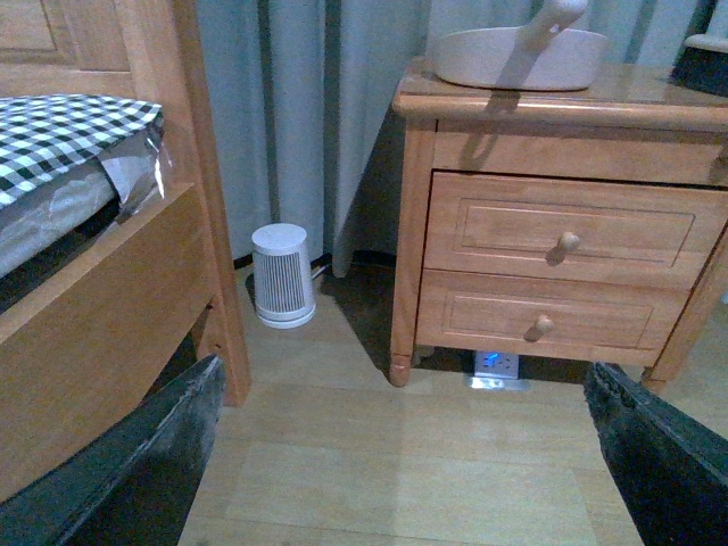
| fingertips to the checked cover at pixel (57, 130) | 41cm. |
